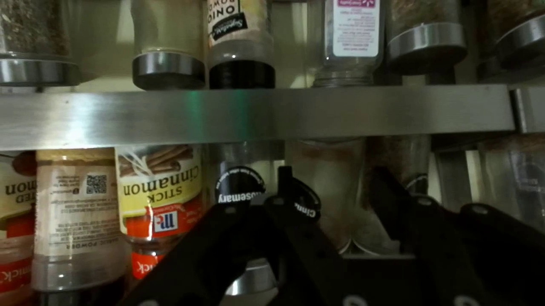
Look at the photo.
Q: Verify: the rosemary jar located at (x=238, y=187) has smaller depth from the camera than the steel rail located at (x=255, y=115).
A: no
Q: Would you say the surface at (x=46, y=45) or the surface at (x=96, y=143) is farther from the camera?
A: the surface at (x=46, y=45)
Q: Which of the surface at (x=445, y=268) and the cinnamon stick bottle located at (x=159, y=187) is the camera farther from?
A: the cinnamon stick bottle located at (x=159, y=187)
Q: Could you estimate how far the surface at (x=260, y=47) is from the camera?
A: 19.1 cm
Q: How far away from the viewer does the surface at (x=520, y=206) sit?
A: 19.4 cm
